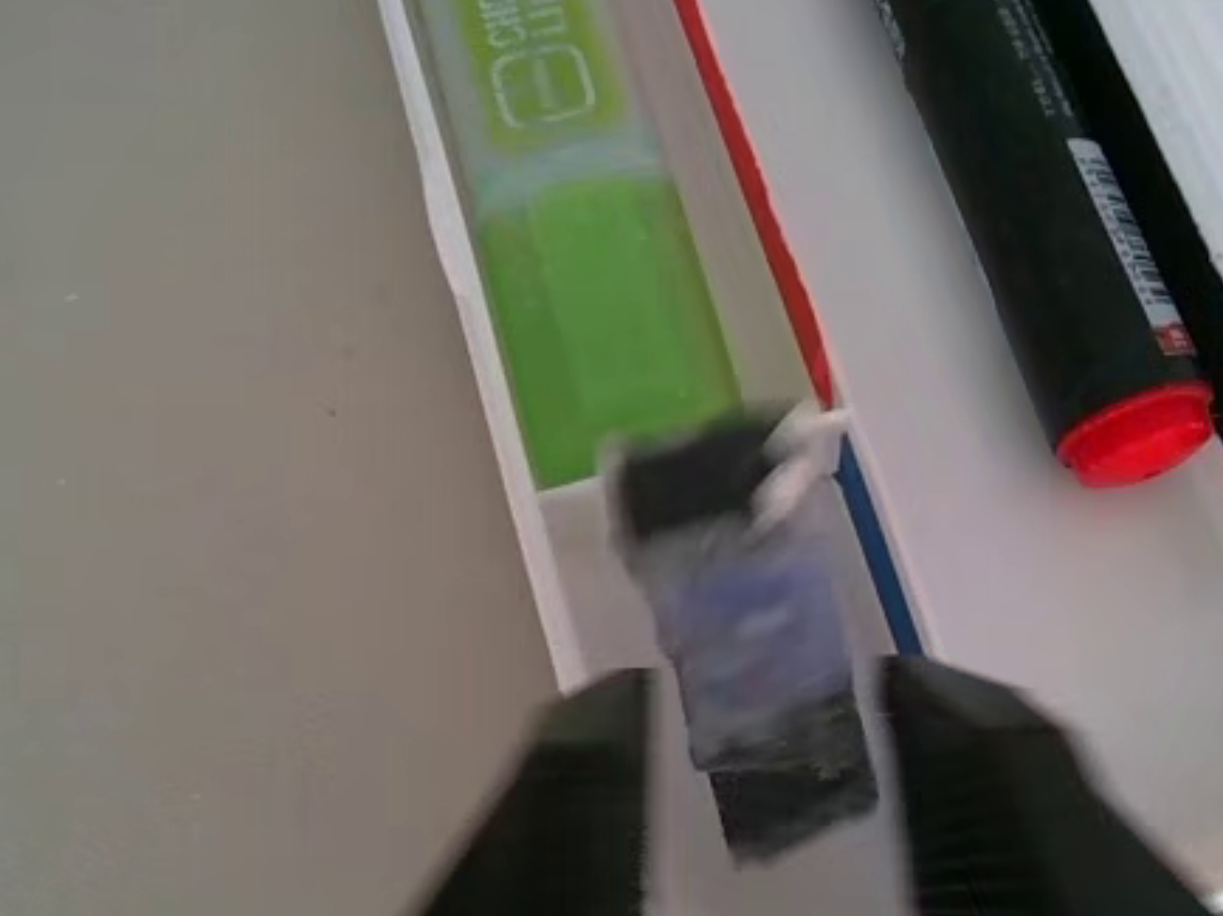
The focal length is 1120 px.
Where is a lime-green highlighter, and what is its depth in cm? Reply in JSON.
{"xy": [587, 249], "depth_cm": 13.4}
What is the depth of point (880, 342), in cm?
14.9
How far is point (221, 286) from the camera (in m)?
0.160
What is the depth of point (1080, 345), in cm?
13.2
